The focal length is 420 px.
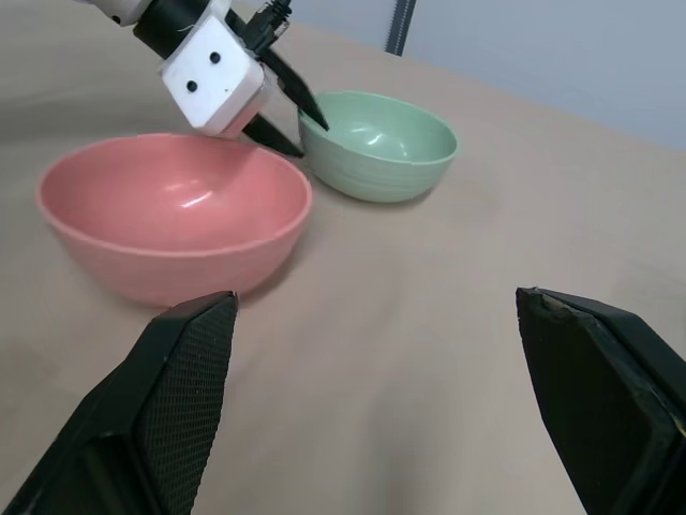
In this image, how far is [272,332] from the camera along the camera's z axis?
23.0cm

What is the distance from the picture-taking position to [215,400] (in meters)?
0.086

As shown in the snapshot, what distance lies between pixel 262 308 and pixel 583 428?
0.190 meters

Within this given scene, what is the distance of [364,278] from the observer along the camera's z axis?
27.7cm

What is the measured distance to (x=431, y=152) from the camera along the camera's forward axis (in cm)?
36.8

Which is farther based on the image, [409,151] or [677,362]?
[409,151]

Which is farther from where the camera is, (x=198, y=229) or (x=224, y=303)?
(x=198, y=229)

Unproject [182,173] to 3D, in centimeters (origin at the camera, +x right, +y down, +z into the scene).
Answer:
(-10.0, -5.4, 27.3)

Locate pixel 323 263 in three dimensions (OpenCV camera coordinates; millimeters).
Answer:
(-9, 4, 280)

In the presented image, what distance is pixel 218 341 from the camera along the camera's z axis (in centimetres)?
8.9

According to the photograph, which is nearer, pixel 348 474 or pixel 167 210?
pixel 348 474

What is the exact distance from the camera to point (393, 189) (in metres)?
0.308

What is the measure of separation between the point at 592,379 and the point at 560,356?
1.0cm

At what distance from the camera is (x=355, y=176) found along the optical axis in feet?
0.983

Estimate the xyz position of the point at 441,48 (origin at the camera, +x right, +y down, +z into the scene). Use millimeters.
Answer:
(198, -397, 801)

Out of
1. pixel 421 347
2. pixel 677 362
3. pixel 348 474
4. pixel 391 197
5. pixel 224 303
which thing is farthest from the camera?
pixel 391 197

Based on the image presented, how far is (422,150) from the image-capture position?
1.231 feet

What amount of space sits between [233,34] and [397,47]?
27.13 inches

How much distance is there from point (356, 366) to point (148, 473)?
171 millimetres

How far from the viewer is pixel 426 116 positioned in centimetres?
37.4

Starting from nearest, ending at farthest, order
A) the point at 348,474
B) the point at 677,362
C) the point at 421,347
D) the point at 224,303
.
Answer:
the point at 677,362
the point at 224,303
the point at 348,474
the point at 421,347

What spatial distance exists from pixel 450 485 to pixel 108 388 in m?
0.167

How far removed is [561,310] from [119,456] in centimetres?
7.8
